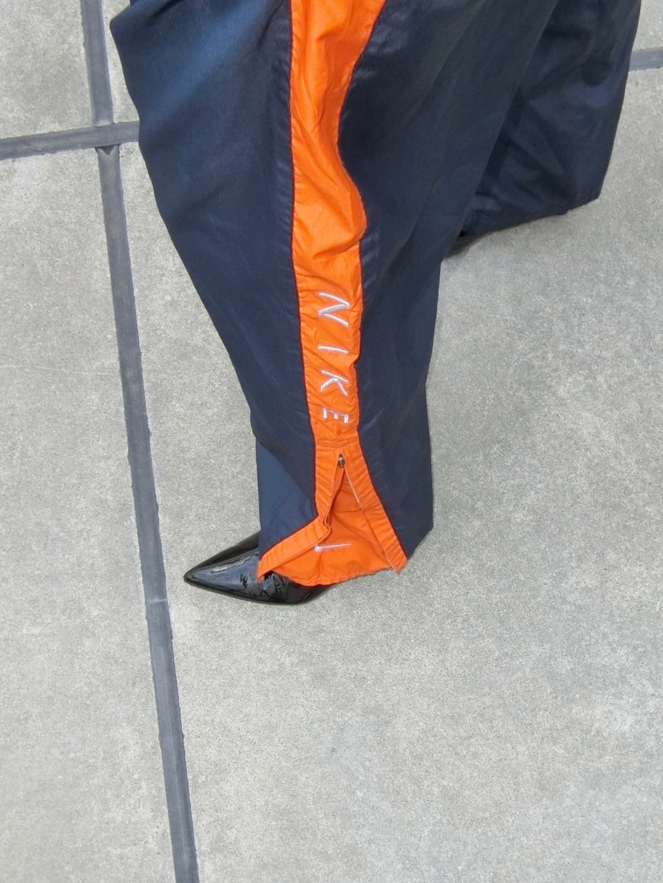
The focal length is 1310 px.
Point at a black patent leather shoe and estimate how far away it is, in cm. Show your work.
Pixel: (244, 579)
Edges: (193, 567), (320, 593)
Apparent size = √((320 − 193)² + (593 − 567)²) = 130 px
Actual size ≈ 13.5 cm
Depth = focal length × actual size ÷ apparent size = 1310 × 13.5 ÷ 130 = 136.0 cm
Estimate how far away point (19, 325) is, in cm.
145.4
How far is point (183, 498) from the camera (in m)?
1.409
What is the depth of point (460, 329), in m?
1.466
